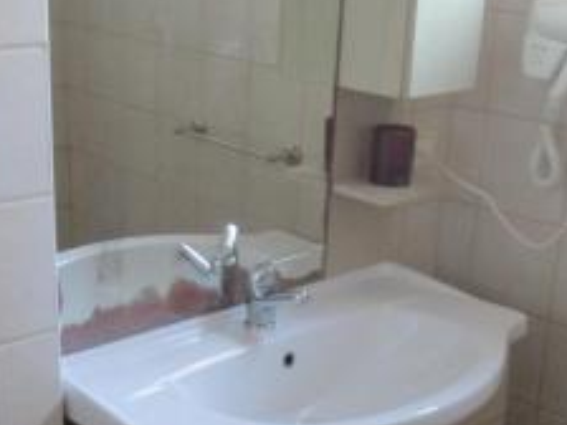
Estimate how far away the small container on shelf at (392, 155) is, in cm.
193.9
